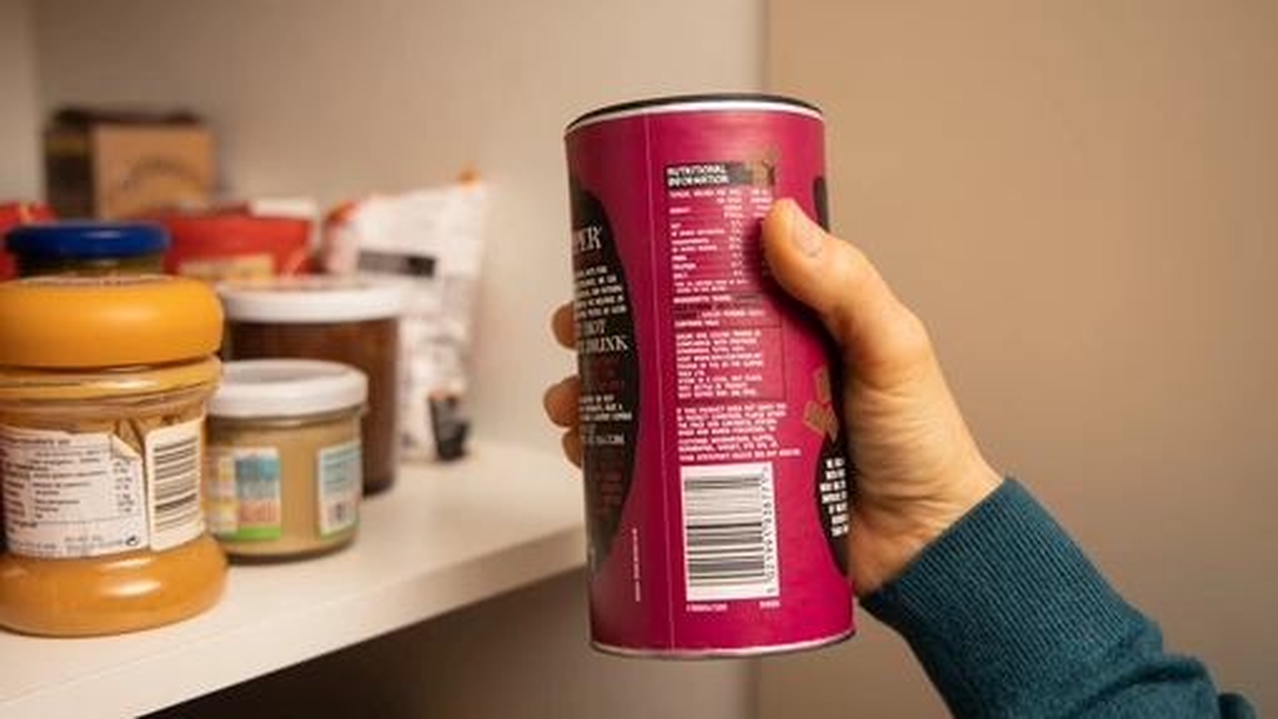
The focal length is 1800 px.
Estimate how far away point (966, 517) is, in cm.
61.4
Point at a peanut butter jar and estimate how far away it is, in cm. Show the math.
Position in the image: (284, 459)
Edges: (271, 559), (296, 362)
Apparent span = sqrt((296 - 271)^2 + (559 - 362)^2) = 199 px
Physical span ≈ 7.5 cm
Distance = focal length * physical span / apparent span = 1800 * 7.5 / 199 = 67.8 cm
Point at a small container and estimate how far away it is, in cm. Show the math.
Position in the image: (329, 339)
Edges: (254, 279), (397, 412)
Apparent span = sqrt((397 - 254)^2 + (412 - 279)^2) = 195 px
Physical span ≈ 8.2 cm
Distance = focal length * physical span / apparent span = 1800 * 8.2 / 195 = 75.7 cm
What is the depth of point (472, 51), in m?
0.838
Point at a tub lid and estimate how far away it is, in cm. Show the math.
Position in the image: (314, 299)
Edges: (221, 299), (407, 299)
Apparent span = 407 - 221 = 186 px
Physical span ≈ 7.8 cm
Distance = focal length * physical span / apparent span = 1800 * 7.8 / 186 = 75.5 cm
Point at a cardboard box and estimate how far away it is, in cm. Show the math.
Position in the image: (124, 161)
Edges: (46, 166), (211, 156)
Apparent span = sqrt((211 - 46)^2 + (166 - 156)^2) = 165 px
Physical span ≈ 9.0 cm
Distance = focal length * physical span / apparent span = 1800 * 9.0 / 165 = 98.2 cm
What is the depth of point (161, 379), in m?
0.609
